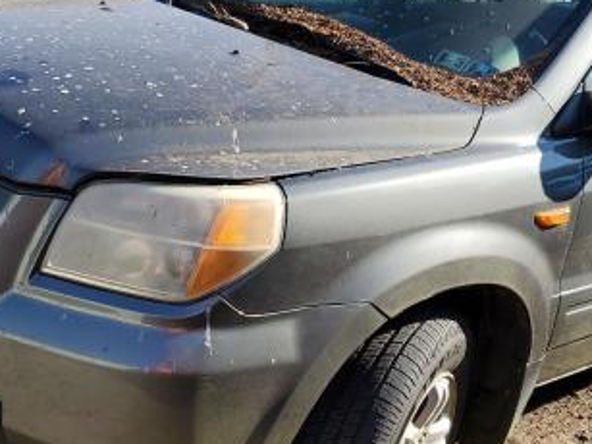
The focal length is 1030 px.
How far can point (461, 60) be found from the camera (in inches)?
113

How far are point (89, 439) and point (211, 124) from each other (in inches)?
27.7

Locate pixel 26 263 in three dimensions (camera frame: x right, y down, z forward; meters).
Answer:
(-0.55, 0.08, 2.09)

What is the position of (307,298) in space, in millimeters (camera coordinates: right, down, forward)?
(25, 161, 2166)

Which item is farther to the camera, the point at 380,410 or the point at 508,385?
the point at 508,385

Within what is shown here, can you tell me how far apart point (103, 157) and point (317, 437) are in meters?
0.81

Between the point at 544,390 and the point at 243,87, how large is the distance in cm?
222

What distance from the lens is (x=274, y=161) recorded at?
2192mm

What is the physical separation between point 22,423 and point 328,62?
1.28 m

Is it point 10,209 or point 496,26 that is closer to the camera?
point 10,209

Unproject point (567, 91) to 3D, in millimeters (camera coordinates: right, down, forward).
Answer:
(741, -355, 2777)

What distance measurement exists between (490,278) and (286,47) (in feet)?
2.99

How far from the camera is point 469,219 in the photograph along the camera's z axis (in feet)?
8.13

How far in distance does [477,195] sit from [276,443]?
2.55ft

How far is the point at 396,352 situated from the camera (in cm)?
241

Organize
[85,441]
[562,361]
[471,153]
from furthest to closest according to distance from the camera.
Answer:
1. [562,361]
2. [471,153]
3. [85,441]

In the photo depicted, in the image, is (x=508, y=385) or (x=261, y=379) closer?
(x=261, y=379)

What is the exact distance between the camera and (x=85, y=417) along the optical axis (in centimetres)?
207

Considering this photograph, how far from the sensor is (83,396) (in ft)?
6.76

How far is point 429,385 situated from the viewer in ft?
8.22

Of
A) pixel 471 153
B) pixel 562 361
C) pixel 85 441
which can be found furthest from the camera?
pixel 562 361

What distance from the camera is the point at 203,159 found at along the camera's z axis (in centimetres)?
213

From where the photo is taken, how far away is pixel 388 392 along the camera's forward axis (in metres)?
2.37
